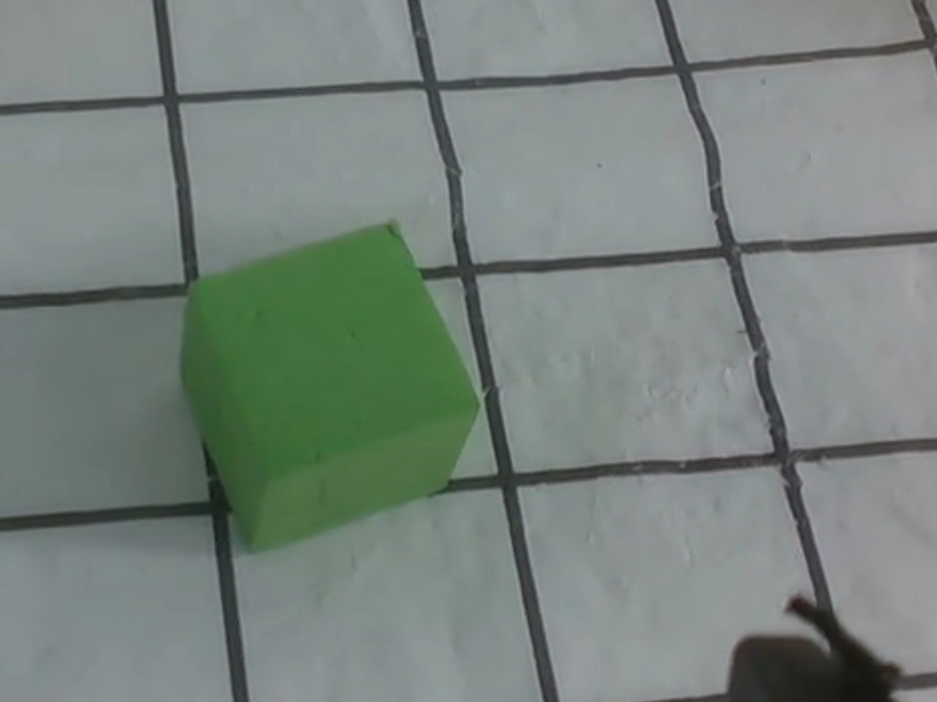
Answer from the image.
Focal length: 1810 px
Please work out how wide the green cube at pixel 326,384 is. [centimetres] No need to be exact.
about 4cm
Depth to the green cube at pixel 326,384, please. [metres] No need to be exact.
about 0.27m
